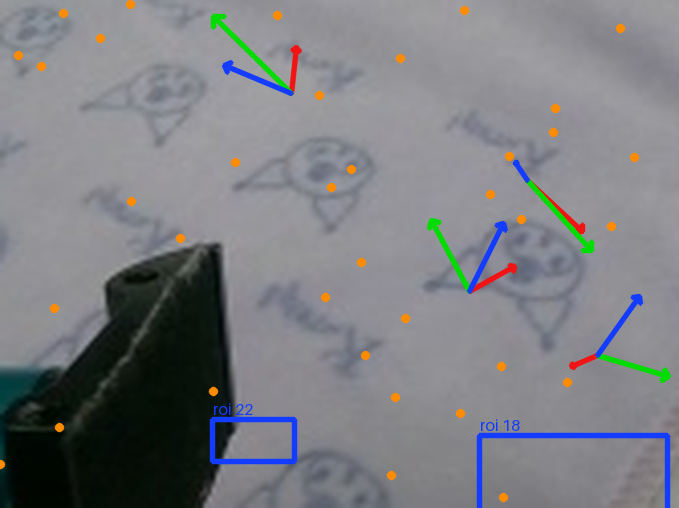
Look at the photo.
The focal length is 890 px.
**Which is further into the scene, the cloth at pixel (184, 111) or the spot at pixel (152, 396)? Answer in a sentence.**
From the camera's viewpoint, the farther of the cloth at pixel (184, 111) and the spot at pixel (152, 396) is the cloth at pixel (184, 111).

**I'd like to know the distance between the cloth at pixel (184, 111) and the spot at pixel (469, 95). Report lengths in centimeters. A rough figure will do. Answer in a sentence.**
Between the cloth at pixel (184, 111) and the spot at pixel (469, 95), the distance is 7 cm.

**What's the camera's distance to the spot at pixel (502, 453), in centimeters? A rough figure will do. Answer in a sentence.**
The camera depth at the spot at pixel (502, 453) is 15 cm.

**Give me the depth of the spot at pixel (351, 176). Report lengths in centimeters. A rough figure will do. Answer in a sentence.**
The spot at pixel (351, 176) appears at a camera distance of 20 cm.

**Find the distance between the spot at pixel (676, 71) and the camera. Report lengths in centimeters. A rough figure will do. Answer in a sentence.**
The camera sees the spot at pixel (676, 71) at a depth of 20 cm.

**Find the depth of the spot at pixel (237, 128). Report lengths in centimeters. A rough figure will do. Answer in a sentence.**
The z-distance from the camera to the spot at pixel (237, 128) is 22 cm.

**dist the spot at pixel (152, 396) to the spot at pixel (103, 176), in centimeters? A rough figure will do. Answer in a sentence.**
The estimated distance from the spot at pixel (103, 176) to the spot at pixel (152, 396) is 14 cm.

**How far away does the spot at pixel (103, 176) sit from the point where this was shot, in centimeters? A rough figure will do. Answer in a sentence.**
The camera depth at the spot at pixel (103, 176) is 21 cm.

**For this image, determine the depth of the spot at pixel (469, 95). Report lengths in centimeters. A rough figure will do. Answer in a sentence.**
Relative to the camera, the spot at pixel (469, 95) sits at a depth of 21 cm.

